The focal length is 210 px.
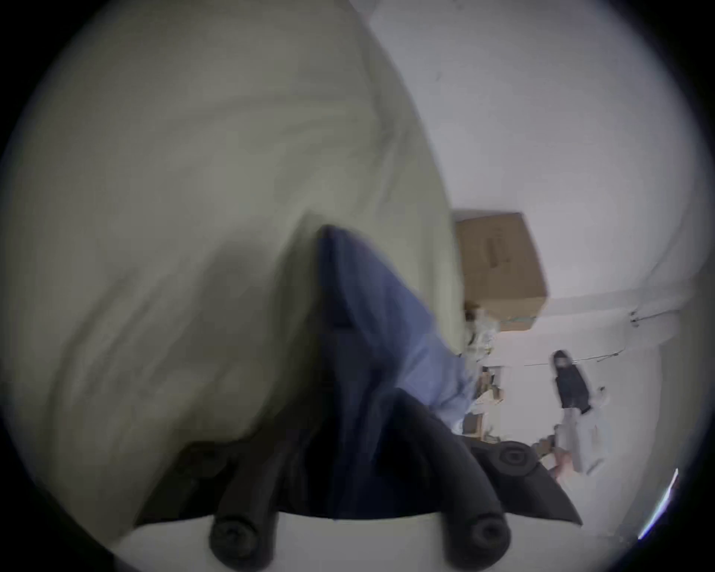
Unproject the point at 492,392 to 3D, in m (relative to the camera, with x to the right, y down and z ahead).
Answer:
(1.872, 1.464, 2.312)

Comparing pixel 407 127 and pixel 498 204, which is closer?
pixel 407 127

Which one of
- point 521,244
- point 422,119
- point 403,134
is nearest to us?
point 403,134

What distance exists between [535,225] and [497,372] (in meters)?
2.50

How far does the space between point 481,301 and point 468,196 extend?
24.83 inches

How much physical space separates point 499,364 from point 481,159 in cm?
307.6

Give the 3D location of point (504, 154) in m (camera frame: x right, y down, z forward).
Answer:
(0.755, -0.684, 0.776)

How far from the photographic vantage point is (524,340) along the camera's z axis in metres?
2.64

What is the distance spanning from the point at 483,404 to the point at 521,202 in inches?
94.22

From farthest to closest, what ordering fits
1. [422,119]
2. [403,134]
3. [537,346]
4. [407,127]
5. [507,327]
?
[537,346] → [507,327] → [422,119] → [407,127] → [403,134]

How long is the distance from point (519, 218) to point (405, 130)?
1.19 meters

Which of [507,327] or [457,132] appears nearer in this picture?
[457,132]

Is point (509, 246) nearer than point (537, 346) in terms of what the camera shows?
Yes

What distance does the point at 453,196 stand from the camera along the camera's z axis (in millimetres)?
1118

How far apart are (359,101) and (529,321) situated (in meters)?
1.44

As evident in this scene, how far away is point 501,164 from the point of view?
0.83 meters

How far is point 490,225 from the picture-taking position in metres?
1.16

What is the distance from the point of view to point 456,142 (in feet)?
2.68

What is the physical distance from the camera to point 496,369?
2670 mm

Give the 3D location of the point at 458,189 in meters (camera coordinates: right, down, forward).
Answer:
(0.586, -0.571, 1.063)

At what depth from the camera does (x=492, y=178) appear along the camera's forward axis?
36.46 inches

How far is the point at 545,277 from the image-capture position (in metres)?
0.83

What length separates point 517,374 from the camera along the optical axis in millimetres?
2476
